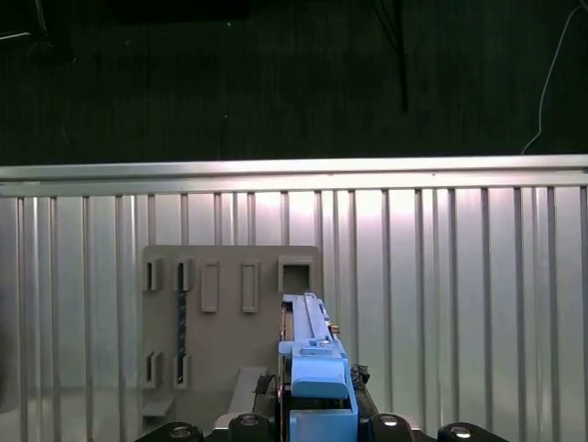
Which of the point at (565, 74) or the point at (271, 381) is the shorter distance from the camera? point at (271, 381)
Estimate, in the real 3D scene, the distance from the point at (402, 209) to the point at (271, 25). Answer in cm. 105.9
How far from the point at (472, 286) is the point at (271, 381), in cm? 39.4
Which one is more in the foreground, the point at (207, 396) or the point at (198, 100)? point at (207, 396)
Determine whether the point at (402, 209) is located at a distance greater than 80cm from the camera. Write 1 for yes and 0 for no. 0
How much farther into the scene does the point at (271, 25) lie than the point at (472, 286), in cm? 82.9
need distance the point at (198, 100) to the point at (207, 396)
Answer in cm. 105.2
